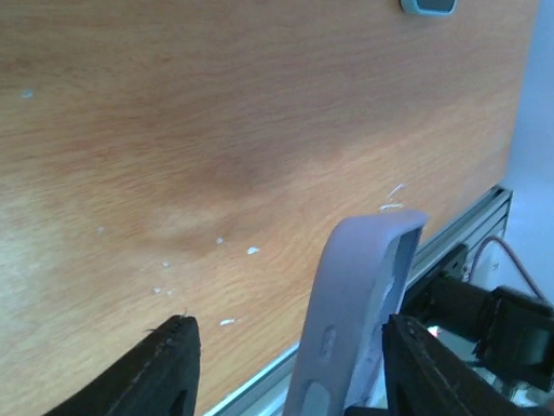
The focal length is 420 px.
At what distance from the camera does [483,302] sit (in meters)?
0.450

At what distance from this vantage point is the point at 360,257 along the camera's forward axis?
113mm

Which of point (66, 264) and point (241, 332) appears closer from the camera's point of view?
point (66, 264)

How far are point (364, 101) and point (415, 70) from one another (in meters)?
0.079

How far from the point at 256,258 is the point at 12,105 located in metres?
0.156

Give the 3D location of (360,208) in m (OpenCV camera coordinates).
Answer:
(0.067, 0.000, 0.340)

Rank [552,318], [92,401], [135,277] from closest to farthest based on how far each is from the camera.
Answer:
[92,401]
[135,277]
[552,318]

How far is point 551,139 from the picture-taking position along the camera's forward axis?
2.039ft

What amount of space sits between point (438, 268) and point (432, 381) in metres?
0.475

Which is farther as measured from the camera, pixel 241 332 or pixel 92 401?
pixel 241 332

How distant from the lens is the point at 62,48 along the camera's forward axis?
149 mm

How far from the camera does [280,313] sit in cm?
29.8

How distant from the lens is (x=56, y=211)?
0.165m

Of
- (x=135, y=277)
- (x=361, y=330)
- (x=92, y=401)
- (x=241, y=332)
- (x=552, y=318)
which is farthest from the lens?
(x=552, y=318)

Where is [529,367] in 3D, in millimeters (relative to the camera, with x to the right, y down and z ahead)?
(239, 151, 396)

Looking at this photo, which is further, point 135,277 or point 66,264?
point 135,277

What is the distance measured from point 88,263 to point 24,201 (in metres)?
0.038

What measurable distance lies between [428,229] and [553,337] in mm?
154

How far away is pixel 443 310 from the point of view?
1.542 feet

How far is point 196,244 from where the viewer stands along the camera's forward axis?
0.729ft

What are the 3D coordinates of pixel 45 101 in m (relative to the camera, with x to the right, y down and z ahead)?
(-0.082, -0.038, 0.150)

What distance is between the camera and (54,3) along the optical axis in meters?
0.143

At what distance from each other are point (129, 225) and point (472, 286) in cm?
41.1
